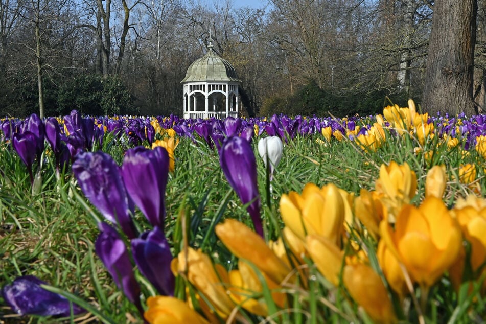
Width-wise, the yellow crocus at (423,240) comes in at 5.0 centimetres.
